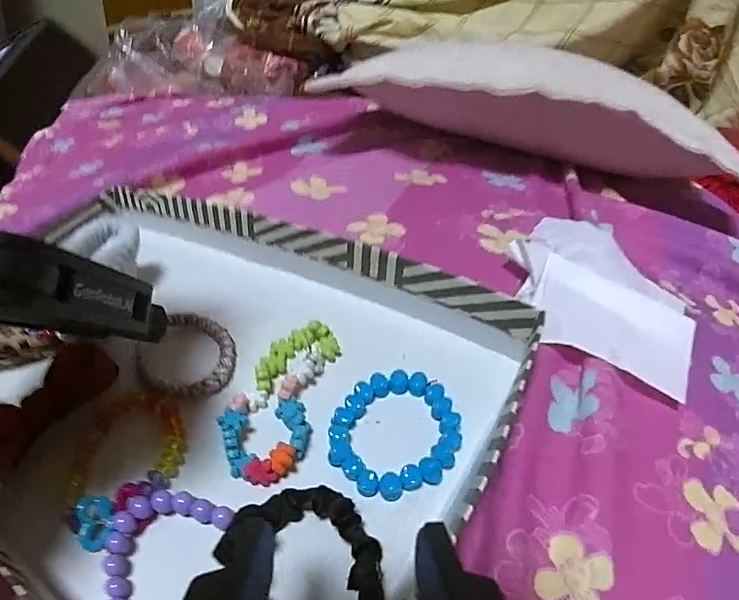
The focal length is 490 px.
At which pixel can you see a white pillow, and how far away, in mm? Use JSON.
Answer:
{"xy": [518, 114], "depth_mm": 399}

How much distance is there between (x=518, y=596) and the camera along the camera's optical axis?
14.8cm

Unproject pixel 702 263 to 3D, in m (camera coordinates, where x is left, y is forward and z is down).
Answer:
(-0.276, 0.337, -0.047)

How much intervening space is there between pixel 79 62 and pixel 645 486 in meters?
0.286

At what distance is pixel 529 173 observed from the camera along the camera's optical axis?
1.493 ft

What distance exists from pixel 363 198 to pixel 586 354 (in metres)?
0.220

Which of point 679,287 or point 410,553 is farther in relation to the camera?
point 679,287

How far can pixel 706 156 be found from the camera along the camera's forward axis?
1.113ft

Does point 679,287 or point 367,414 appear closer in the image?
point 367,414

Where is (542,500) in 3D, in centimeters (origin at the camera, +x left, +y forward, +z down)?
(-7.5, 18.3, 8.1)

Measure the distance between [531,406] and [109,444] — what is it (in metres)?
0.204

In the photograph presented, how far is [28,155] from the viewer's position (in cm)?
55.3

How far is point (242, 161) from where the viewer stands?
0.460 m

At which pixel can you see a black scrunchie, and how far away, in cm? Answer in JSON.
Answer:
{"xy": [360, 549], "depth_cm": 15.7}

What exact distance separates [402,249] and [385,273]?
0.244 feet

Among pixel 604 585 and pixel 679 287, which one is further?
pixel 679 287

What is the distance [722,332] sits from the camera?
11.31 inches

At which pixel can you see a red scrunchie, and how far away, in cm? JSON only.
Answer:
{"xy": [44, 399], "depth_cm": 19.6}

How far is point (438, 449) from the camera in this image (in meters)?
0.195

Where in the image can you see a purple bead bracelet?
[123, 564]

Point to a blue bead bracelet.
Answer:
(396, 434)

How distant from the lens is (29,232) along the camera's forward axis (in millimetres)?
340
